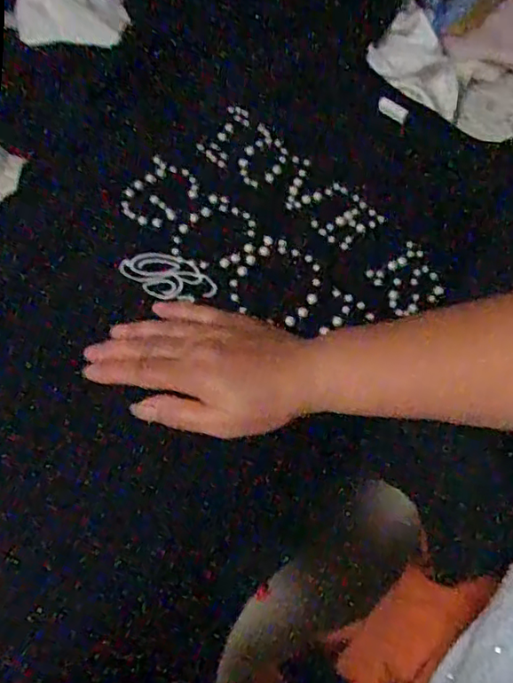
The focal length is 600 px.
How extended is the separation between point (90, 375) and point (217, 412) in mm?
102

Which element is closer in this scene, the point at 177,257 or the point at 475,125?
the point at 177,257

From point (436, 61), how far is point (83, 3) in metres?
0.39

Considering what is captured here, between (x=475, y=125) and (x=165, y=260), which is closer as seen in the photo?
(x=165, y=260)

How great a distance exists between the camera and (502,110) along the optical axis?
1.950ft

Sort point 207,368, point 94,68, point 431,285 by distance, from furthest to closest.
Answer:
point 94,68 → point 431,285 → point 207,368

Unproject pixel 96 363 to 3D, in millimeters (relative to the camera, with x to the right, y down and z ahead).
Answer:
(-117, 16, 441)

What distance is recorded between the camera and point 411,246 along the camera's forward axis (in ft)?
1.62

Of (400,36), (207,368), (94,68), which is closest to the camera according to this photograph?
(207,368)

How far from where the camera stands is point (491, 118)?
586mm

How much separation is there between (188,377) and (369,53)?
1.192 feet

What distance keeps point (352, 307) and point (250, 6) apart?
0.56 metres

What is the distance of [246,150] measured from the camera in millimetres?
547

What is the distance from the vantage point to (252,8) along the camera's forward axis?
820 mm

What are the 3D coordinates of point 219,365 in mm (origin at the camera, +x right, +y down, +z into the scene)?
(-25, 16, 406)

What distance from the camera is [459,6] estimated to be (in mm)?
653

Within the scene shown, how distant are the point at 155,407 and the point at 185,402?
22mm

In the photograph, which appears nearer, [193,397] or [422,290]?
[193,397]

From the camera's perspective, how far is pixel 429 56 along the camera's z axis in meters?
0.56

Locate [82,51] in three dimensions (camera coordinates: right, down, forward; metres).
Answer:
(-0.182, -0.302, 0.630)

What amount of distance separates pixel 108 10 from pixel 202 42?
0.652ft

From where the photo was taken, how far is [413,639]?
0.40m

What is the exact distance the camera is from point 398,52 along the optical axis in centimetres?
56.5
